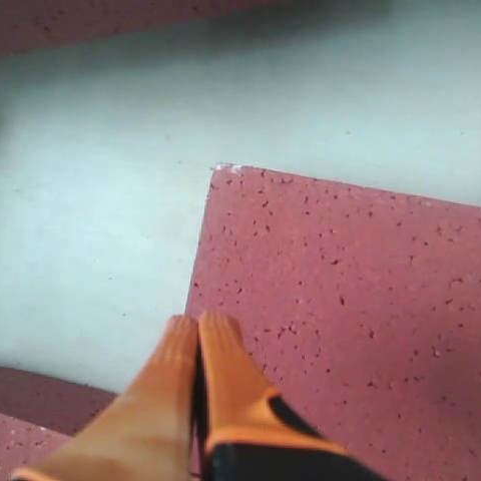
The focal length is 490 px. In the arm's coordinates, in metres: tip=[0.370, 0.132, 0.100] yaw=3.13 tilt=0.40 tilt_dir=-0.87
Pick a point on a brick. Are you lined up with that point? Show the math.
Brick: at (377, 301)
Spot straight below the gripper: (246, 296)
Gap right in the image ~ 0.046 m
Gap up in the image ~ 0.002 m
Image right, in the arm's axes = (cos(yaw), sin(yaw)) = (cos(3.13), sin(3.13)) = (-1.000, 0.012)
Image up, in the arm's axes = (-sin(yaw), cos(yaw)) = (-0.012, -1.000)
Move = gap right * image right + gap up * image up = 0.046 * (-1.000, 0.012) + 0.002 * (-0.012, -1.000) = (-0.046, -0.001) m
Target = tip + move = (0.370, 0.132) + (-0.046, -0.001) = (0.324, 0.131) m
Distance to move = sqrt((-0.046)**2 + (-0.001)**2) = 0.046 m
Lined up (within 0.02 m)? 0.046 >= 0.02, so no
